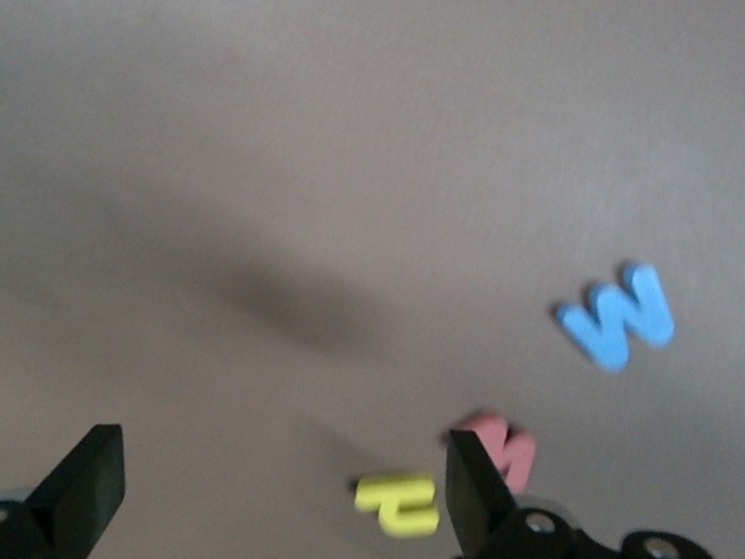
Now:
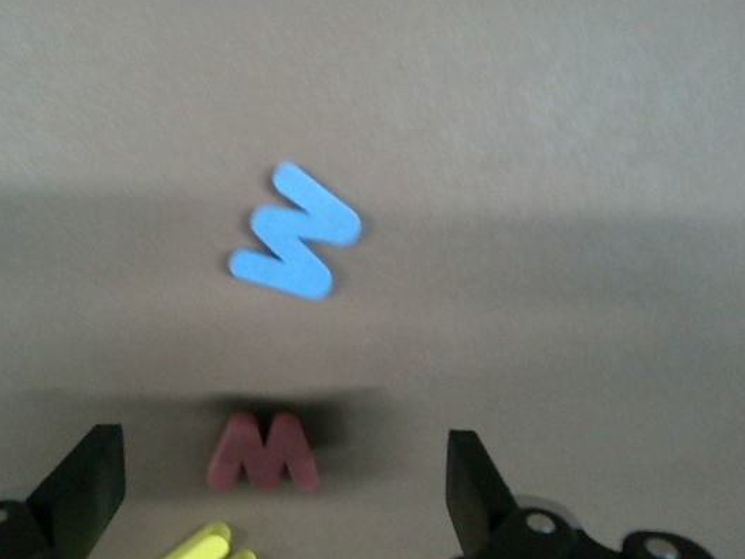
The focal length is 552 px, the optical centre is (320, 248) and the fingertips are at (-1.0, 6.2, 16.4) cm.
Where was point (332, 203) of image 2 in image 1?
[662, 310]
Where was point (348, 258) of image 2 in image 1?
[648, 353]
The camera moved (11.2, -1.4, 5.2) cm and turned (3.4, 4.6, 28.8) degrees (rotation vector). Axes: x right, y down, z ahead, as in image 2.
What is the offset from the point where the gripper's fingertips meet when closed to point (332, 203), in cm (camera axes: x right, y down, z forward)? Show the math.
In image 1: (662, 310)
Lens distortion: small
With the camera's turn undone = (662, 310) rotated by (-3.4, -4.6, -28.8) degrees = (601, 184)
Parallax in x = 601 - 332 = 269 px
Pixels from centre = 601 - 320 = 281 px
Depth = (focal length * move right - pixels from centre * move ahead) / parallax = (552 * 11.2 - 281 * 5.2) / 269 = (6182.4 - 1461.2) / 269 = 4721.2 / 269 = 17.6 cm
Right of the camera = (x - centre x) * depth / focal length = (332 - 320) * 17.6 / 552 = 0.4 cm
Down from the camera = (y - centre y) * depth / focal length = (203 - 248) * 17.6 / 552 = -1.4 cm
From the fingertips = (right, down, depth) - fingertips = (0.4, -1.4, 17.6) - (-1.0, 6.2, 16.4) = (1.4, -7.6, 1.2) cm
Between the fingers? no
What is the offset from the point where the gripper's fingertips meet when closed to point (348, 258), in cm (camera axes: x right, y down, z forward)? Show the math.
In image 1: (648, 353)
Lens distortion: small
With the camera's turn undone = (648, 353) rotated by (-3.4, -4.6, -28.8) degrees = (611, 226)
Parallax in x = 611 - 348 = 263 px
Pixels from centre = 611 - 320 = 291 px
Depth = (focal length * move right - pixels from centre * move ahead) / parallax = (552 * 11.2 - 291 * 5.2) / 263 = (6182.4 - 1513.2) / 263 = 4669.2 / 263 = 17.8 cm
Right of the camera = (x - centre x) * depth / focal length = (348 - 320) * 17.8 / 552 = 0.9 cm
Down from the camera = (y - centre y) * depth / focal length = (258 - 248) * 17.8 / 552 = 0.3 cm
From the fingertips = (right, down, depth) - fingertips = (0.9, 0.3, 17.8) - (-1.0, 6.2, 16.4) = (1.9, -5.9, 1.4) cm
Between the fingers? no
